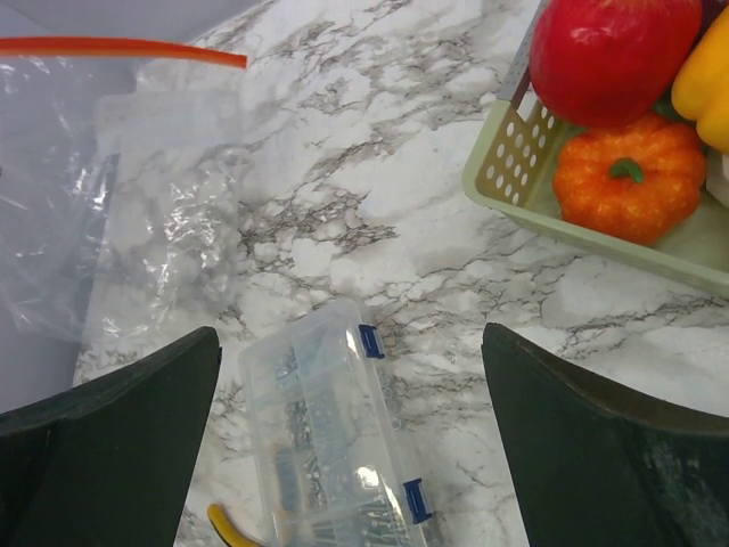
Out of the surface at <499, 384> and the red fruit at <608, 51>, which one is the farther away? the red fruit at <608, 51>
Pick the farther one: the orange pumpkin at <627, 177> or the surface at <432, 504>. the surface at <432, 504>
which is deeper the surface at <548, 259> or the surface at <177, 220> the surface at <177, 220>
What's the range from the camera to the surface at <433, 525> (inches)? around 12.7 in
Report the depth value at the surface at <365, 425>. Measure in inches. around 13.9 in
